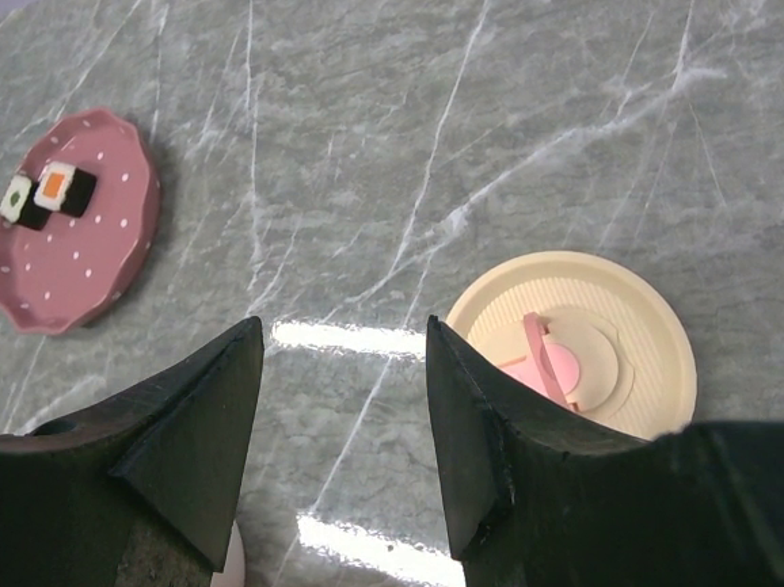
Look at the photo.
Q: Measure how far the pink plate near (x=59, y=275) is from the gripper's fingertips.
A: 38.6 centimeters
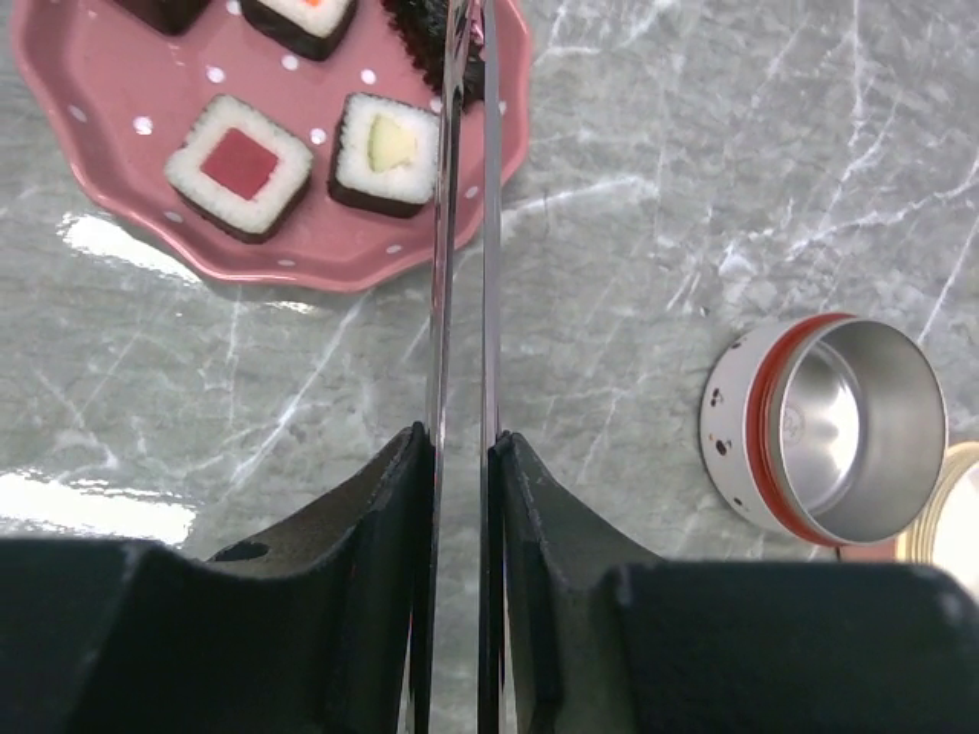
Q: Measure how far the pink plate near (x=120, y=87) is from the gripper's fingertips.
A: 20.1 centimeters
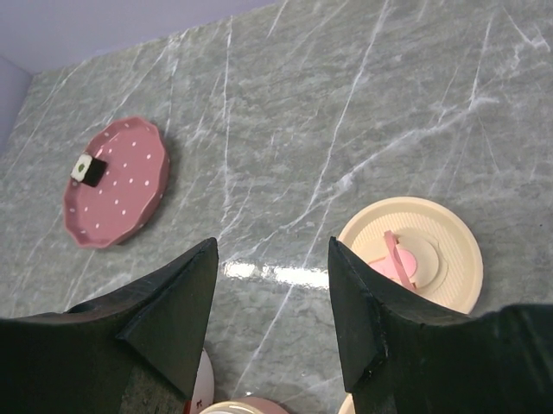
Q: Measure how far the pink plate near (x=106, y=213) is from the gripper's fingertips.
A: 40.0 centimeters
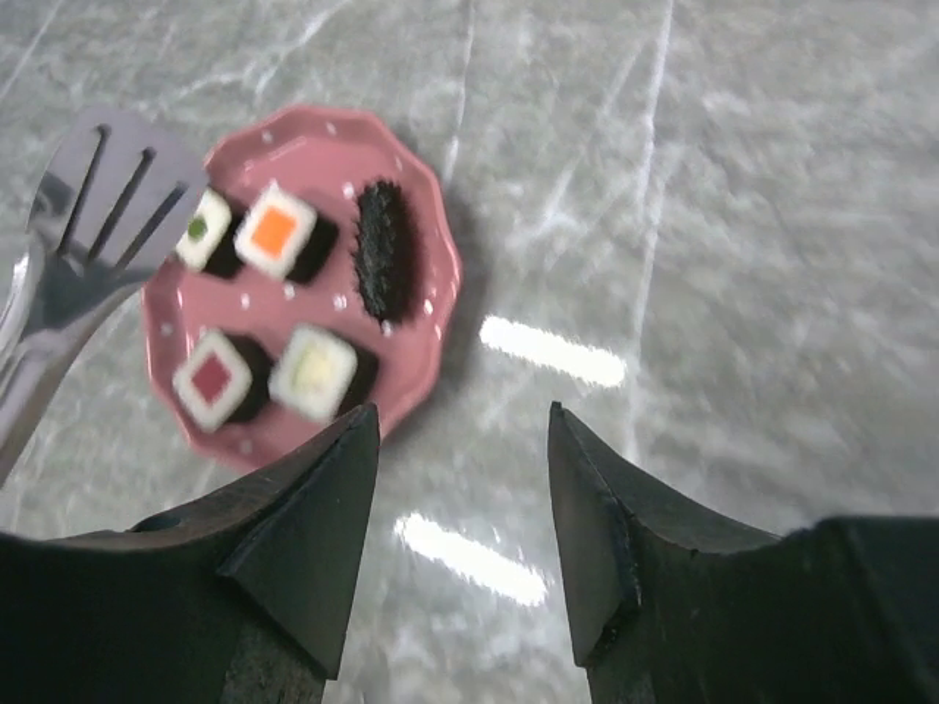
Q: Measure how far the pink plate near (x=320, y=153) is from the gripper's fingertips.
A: 22.2 centimeters
